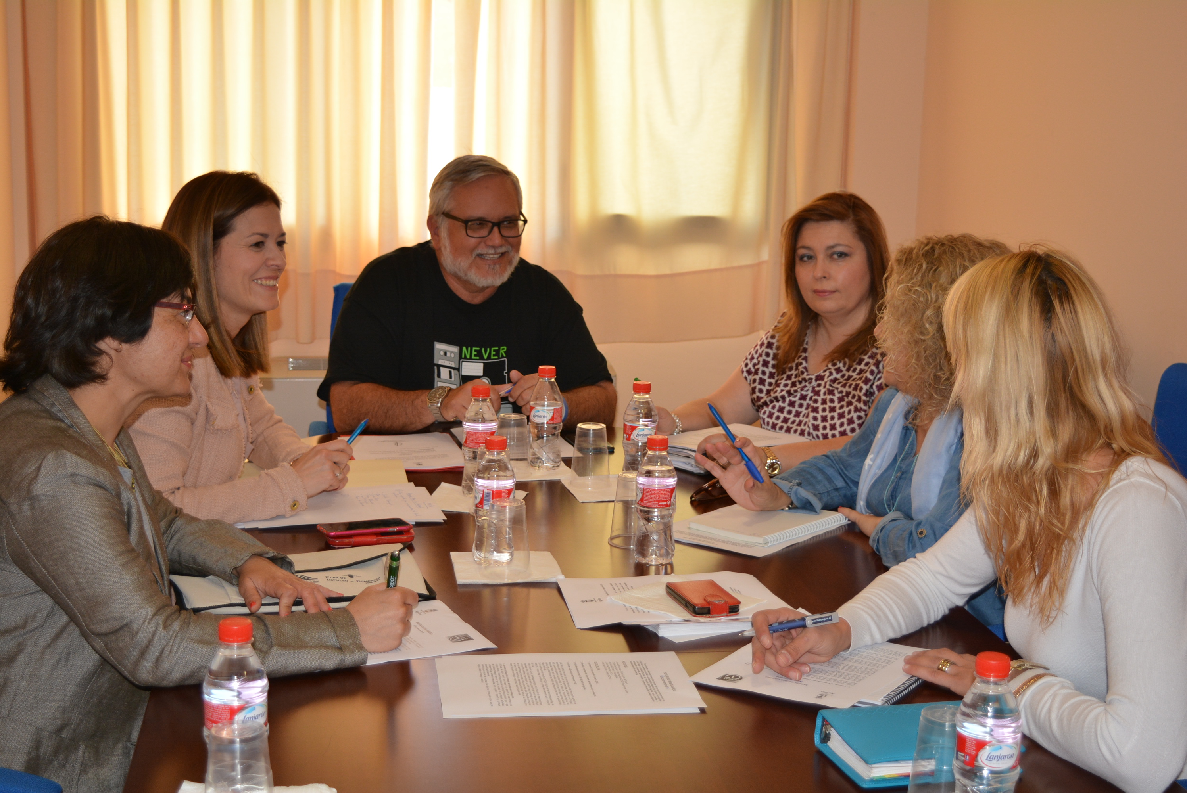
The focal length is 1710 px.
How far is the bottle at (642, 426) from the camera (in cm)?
305.5
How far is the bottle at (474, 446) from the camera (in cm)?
297.4
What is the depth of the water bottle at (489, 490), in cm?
253.7
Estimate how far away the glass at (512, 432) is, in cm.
313.7
